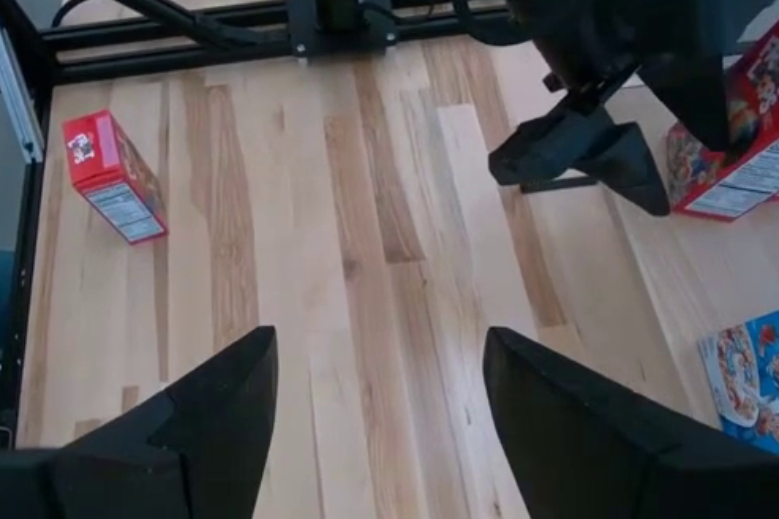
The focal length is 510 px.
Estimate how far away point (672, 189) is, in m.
0.373
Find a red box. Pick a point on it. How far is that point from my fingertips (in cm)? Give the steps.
Where the fingertips would meet: pixel (385, 349), depth ≈ 10.9 cm
Red box: pixel (114, 181), depth ≈ 43.9 cm
Forward = object depth − fingertip depth = 43.9 − 10.9 = 33.0 cm
Right of the fingertips ≈ -20.1 cm
Down from the fingertips ≈ -8.8 cm
Total distance = √(forward² + right² + down²) = √(33.0² + (-20.1)² + (-8.8)²) = 39.6 cm
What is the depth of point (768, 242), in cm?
35.6
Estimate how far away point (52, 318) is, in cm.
51.1
